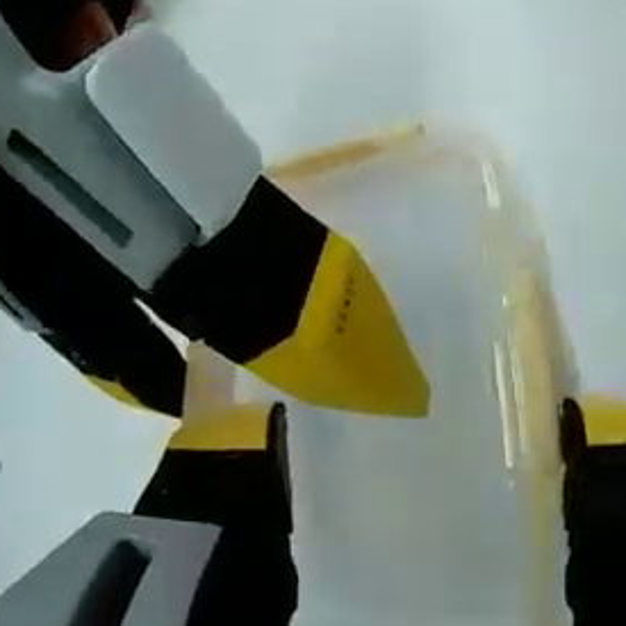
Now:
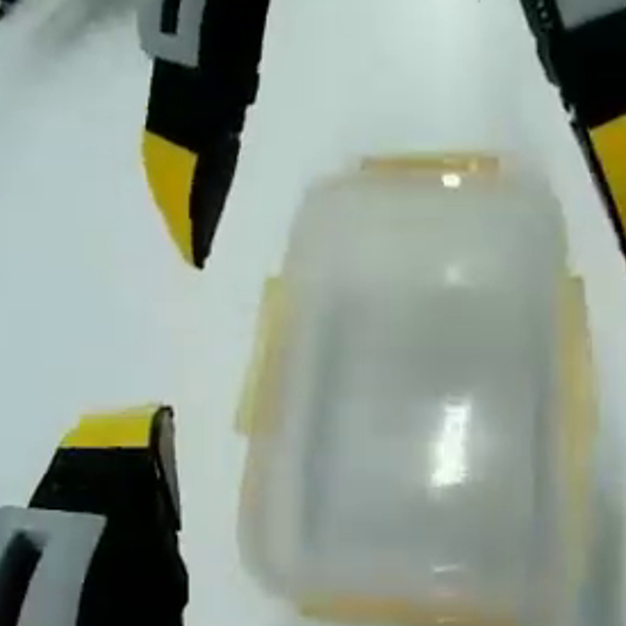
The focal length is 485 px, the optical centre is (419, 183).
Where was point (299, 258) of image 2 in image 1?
hidden
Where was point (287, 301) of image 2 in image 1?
hidden
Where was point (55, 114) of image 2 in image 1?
hidden
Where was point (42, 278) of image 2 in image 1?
hidden
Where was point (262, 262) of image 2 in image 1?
hidden
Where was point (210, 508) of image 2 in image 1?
hidden
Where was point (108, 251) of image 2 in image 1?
hidden
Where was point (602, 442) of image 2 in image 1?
hidden
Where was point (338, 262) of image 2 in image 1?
hidden
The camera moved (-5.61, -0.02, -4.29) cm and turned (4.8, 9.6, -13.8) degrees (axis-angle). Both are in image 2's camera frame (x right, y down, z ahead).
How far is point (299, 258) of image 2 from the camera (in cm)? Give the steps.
Match in image 1: hidden, so can't triangulate
Depth ≈ 26.6 cm
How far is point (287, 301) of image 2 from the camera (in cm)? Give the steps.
Match in image 1: hidden, so can't triangulate
Depth ≈ 25.0 cm
